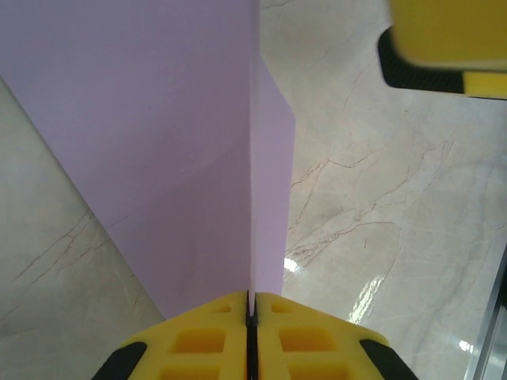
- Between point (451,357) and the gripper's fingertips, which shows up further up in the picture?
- In the picture, the gripper's fingertips appear further up.
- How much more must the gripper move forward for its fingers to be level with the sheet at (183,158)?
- Around 1.7 in to go.
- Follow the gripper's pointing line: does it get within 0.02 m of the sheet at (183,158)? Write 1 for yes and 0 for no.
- 0
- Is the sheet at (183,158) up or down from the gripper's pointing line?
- You'd move up.
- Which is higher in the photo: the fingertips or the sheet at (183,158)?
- The sheet at (183,158) is higher in the photo.
